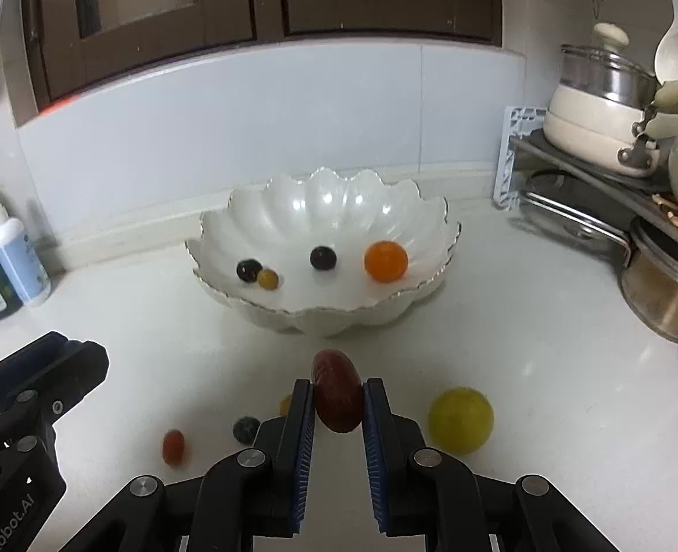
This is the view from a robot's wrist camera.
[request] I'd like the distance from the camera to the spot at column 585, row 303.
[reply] approx. 13.6 inches
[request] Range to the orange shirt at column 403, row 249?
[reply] orange shirt not found
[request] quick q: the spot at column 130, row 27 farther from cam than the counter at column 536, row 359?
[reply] yes
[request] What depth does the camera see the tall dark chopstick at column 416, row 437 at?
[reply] not visible
